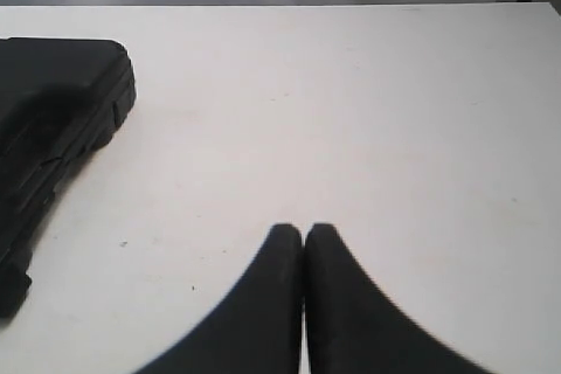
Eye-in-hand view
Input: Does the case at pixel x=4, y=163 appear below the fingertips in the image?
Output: No.
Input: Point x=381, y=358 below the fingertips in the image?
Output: Yes.
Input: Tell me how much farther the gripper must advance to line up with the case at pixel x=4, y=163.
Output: 24.6 cm.
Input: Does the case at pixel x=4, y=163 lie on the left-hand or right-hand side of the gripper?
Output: Left.
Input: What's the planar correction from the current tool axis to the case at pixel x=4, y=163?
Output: Left by 18.6 cm, down by 7.2 cm.
